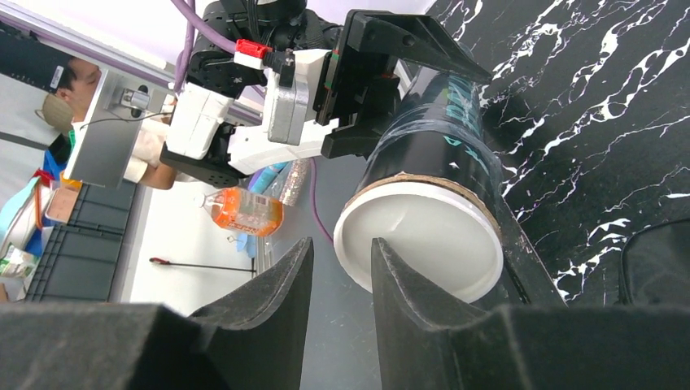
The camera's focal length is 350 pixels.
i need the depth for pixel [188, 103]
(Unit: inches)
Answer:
16.2 inches
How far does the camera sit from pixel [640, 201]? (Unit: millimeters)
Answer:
305 millimeters
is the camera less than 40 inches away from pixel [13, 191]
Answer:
Nope
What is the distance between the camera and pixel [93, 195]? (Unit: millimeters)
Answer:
2116 millimeters
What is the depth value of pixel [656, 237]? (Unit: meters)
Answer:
0.278 meters
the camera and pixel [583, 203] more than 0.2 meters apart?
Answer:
Yep
